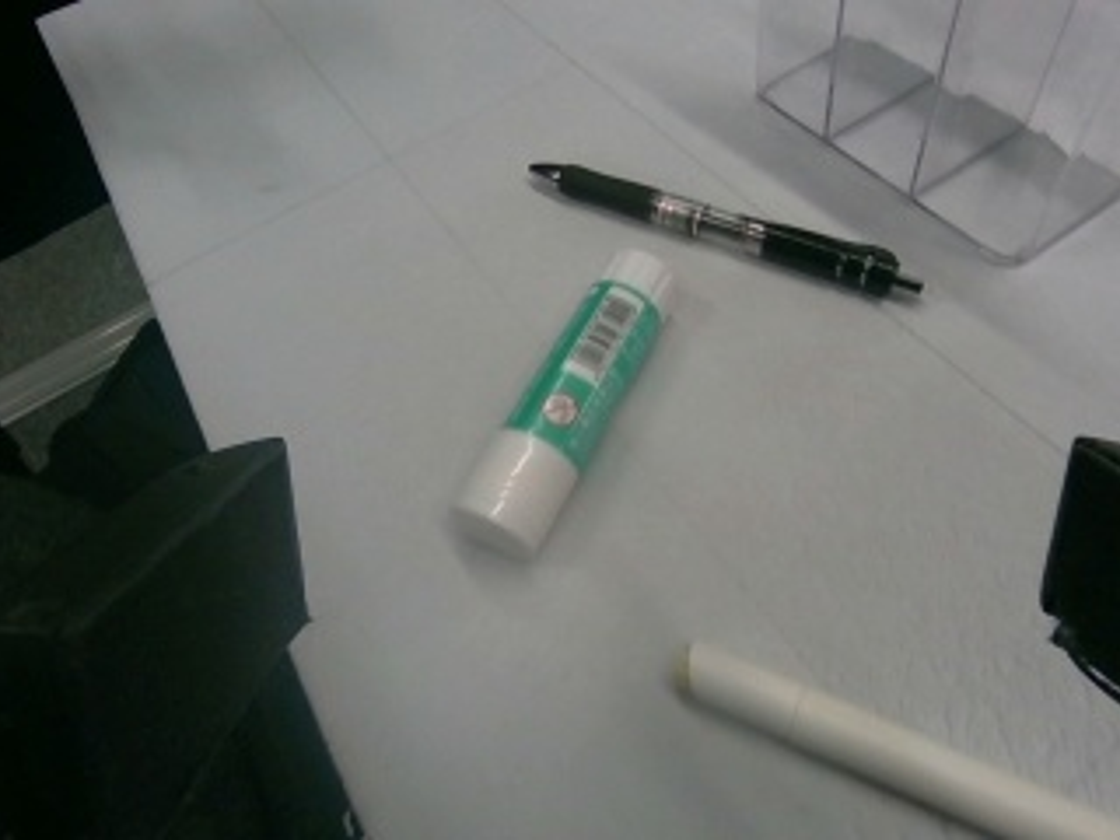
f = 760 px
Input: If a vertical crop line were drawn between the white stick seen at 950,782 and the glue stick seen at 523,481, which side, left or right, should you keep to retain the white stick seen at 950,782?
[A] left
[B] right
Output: [B]
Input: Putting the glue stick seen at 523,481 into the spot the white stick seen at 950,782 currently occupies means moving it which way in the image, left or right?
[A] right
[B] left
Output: [A]
